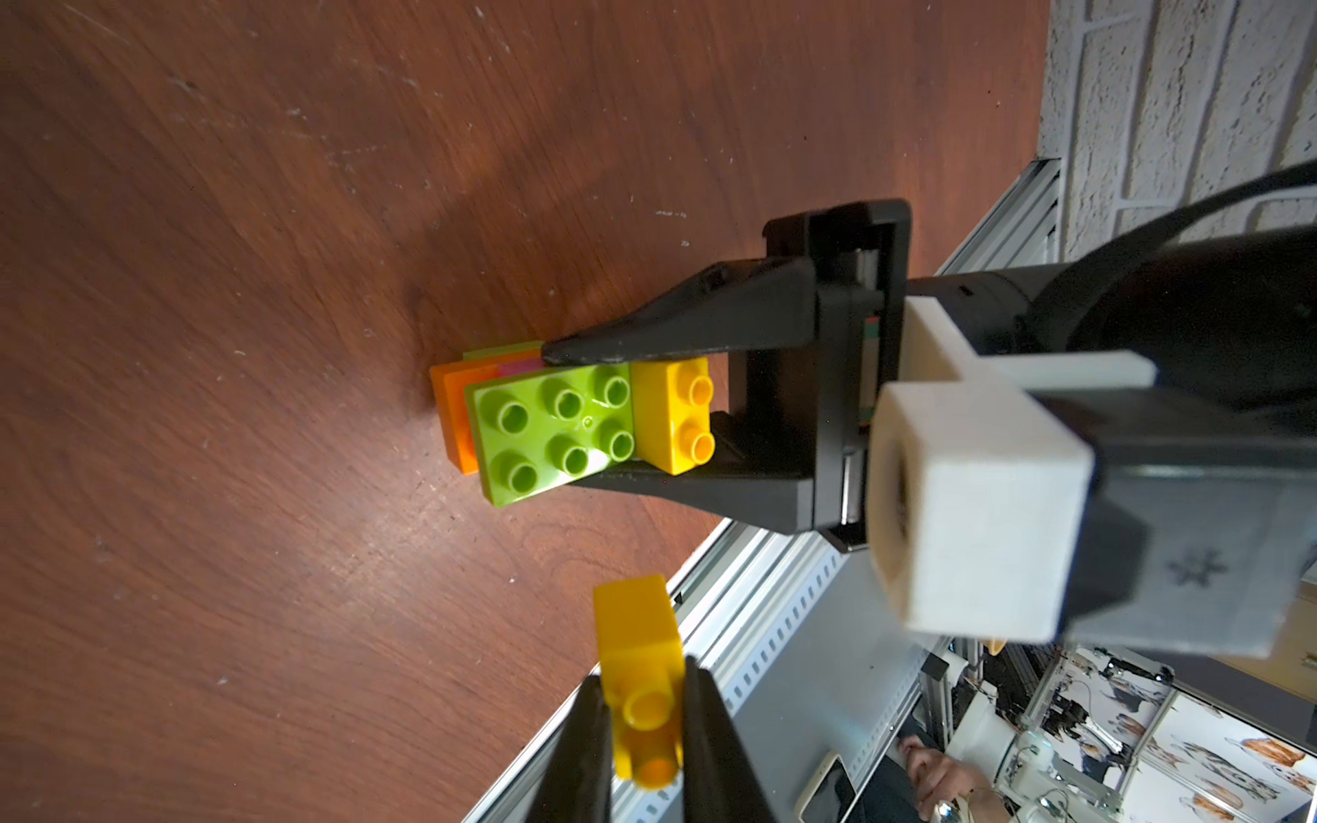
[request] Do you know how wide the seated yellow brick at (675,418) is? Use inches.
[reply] I'd put it at 0.9 inches.
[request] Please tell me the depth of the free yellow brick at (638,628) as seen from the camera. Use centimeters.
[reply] I'd say 8.4 centimeters.
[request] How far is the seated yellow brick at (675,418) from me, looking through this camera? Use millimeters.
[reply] That's 140 millimeters.
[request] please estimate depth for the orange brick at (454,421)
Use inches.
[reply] I'd say 6.1 inches.
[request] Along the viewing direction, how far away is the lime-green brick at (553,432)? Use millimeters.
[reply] 139 millimeters from the camera.
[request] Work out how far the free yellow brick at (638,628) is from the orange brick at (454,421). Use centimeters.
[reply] I'd say 10.1 centimeters.
